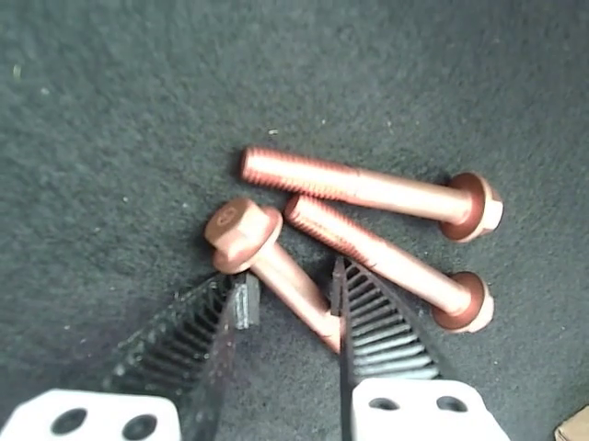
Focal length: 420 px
Which is closest to the camera between the spot at (168, 360) and the spot at (168, 189)?
spot at (168, 360)

The spot at (256, 138) is how far from the spot at (391, 301)? I need it in cm. Round it. Leave out the unit.
6

The spot at (256, 138) is how far from the camera? I need it in cm. Round it. Leave out the unit.
12

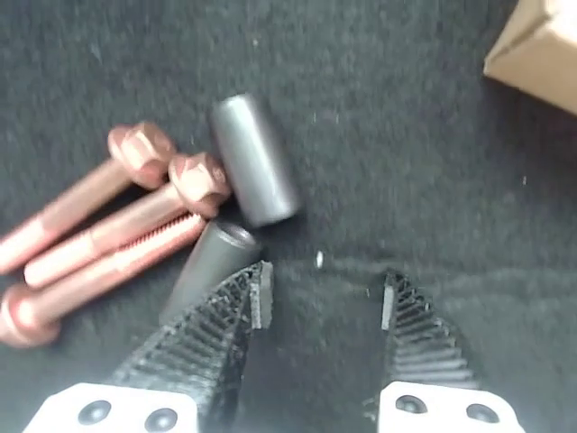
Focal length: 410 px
Which is closest to the camera between the spot at (547, 58) and the spot at (29, 61)?
spot at (547, 58)

The spot at (29, 61) is how far from the spot at (297, 314)? I need it in cm. Round it. Leave out the unit.
13

The spot at (196, 101) is how far from the camera? I need it in cm. Round it. Leave out the unit.
13

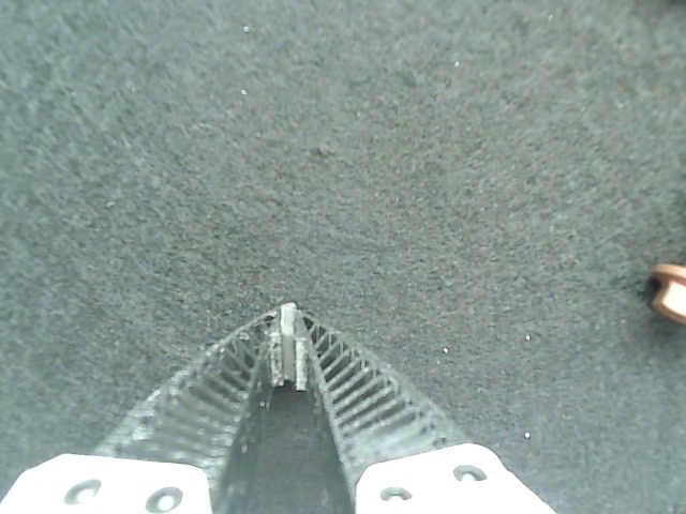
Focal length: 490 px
Which is closest to the camera between the spot at (195, 466) and the spot at (556, 166)?
spot at (195, 466)

The spot at (268, 468) is how far from the spot at (446, 21)? I need it in cm. Round it. Leave out the unit.
14

The spot at (446, 21) is how far from the camera? I need it in cm. Round it. Leave out the unit.
13

